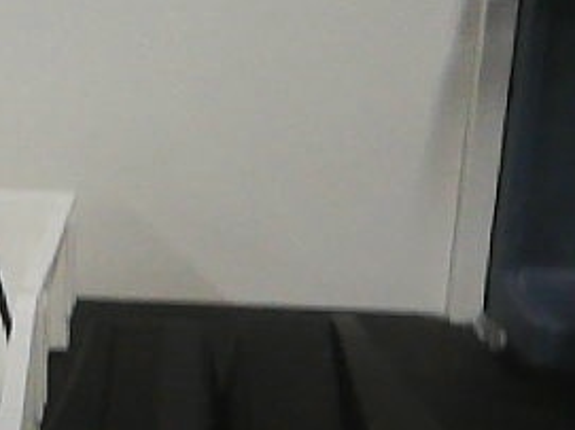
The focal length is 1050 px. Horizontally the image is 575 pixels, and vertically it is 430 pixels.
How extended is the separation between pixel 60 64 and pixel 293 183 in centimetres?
20.0

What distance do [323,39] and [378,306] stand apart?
8.72 inches

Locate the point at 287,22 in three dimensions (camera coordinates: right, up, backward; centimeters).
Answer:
(0.1, 14.3, -77.4)

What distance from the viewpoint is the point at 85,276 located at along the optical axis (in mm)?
838

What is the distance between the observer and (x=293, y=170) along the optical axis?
0.81 meters

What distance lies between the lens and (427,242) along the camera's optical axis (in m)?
0.84

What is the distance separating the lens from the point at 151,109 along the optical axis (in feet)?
2.60

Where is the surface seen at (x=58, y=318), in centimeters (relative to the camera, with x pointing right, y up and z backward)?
(-15.9, -7.2, -73.7)

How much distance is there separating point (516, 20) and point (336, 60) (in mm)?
132

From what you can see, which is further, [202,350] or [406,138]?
[406,138]

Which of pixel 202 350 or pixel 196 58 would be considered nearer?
pixel 202 350

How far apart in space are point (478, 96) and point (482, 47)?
3.7 centimetres

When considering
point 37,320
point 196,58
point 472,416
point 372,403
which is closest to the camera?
point 372,403

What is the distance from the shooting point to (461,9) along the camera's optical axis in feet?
2.55

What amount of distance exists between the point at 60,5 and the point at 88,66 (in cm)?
5.0

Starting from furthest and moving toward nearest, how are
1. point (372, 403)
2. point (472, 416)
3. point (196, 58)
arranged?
point (196, 58), point (472, 416), point (372, 403)

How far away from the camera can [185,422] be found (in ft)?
0.33

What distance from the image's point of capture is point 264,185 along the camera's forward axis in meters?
0.82

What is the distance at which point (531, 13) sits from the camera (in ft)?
2.47

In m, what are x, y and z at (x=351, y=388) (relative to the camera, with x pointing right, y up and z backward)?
(0.006, -0.016, -0.104)

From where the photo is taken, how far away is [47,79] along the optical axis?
78.0 cm

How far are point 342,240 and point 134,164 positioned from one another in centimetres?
17.3
